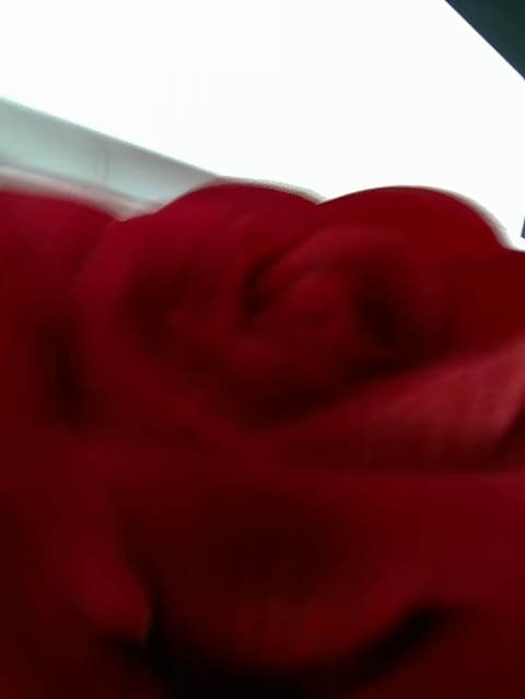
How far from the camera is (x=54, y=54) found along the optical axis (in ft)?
0.516

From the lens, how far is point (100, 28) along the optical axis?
0.538 ft

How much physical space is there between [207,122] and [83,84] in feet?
0.174

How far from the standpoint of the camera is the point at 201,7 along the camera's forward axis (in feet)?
0.602

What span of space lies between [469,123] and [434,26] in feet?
0.215

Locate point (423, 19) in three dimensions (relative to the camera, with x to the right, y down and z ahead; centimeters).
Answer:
(10.0, -20.0, 25.5)

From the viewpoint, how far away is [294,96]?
21.5cm

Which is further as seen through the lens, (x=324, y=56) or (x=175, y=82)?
(x=324, y=56)

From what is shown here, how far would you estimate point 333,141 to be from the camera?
0.763 feet

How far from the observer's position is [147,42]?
174mm

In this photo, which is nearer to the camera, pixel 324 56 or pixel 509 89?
pixel 324 56

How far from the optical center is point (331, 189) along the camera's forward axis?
0.236m

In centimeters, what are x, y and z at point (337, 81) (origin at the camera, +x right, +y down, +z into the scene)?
(4.3, -14.5, 22.8)

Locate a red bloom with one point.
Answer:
(273, 437)

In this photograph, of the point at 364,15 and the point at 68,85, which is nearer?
the point at 68,85

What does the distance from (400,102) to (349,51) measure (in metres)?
0.046

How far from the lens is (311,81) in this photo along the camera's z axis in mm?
219

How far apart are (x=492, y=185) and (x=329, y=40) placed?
17.4 cm
